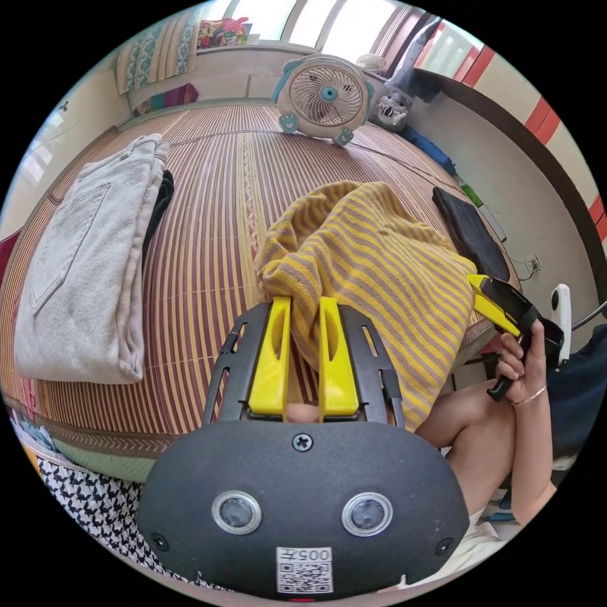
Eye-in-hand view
Q: Between the spot at pixel (185,290) and the spot at pixel (206,237), which is nearer the lens? Use a full sentence.
A: Looking at the spot at pixel (206,237) and the spot at pixel (185,290), what sits nearer the lens is the spot at pixel (185,290).
Q: If I'm looking through this camera, how far away is the spot at pixel (234,227)? [cm] Use a full sentence.
A: Relative to the camera, the spot at pixel (234,227) sits at a depth of 21cm.
Q: The spot at pixel (444,185) — depth? [cm] Use a full sentence.
A: The distance from the camera to the spot at pixel (444,185) is 58cm.
Q: What's the depth of the spot at pixel (247,391) in this frame? [cm] Use a full sentence.
A: Looking through the camera, the spot at pixel (247,391) is about 7cm away.
Q: Checking: how far is the spot at pixel (274,200) from my camera right now? [cm] Use a full sentence.
A: Looking through the camera, the spot at pixel (274,200) is about 24cm away.
Q: Estimate the distance that separates the spot at pixel (247,391) and the spot at pixel (185,290). [cm] Use a full sentence.
A: In the real scene, the spot at pixel (247,391) and the spot at pixel (185,290) are separated by 16cm, point to point.
Q: distance from the spot at pixel (332,180) to the spot at pixel (206,237)? [cm] Use a full sentence.
A: Taking depth into account, the spot at pixel (332,180) and the spot at pixel (206,237) are 27cm apart.
